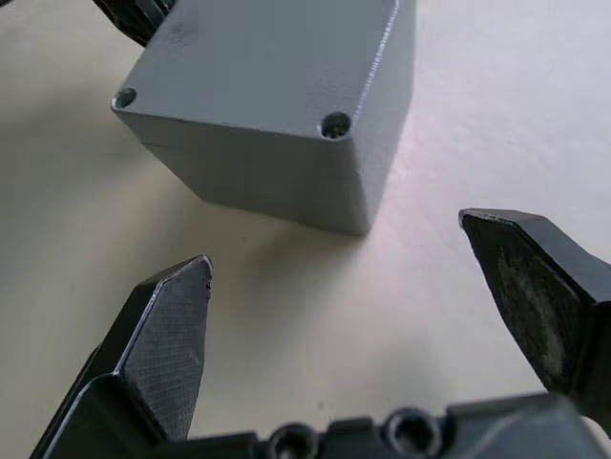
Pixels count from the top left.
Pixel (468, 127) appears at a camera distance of 5.7 inches.
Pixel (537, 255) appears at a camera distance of 2.7 inches.
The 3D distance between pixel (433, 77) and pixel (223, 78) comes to 3.8 inches.
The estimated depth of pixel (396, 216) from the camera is 5.3 inches.
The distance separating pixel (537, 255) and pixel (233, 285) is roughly 3.8 inches.
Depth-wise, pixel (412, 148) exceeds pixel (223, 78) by 1.7 inches.
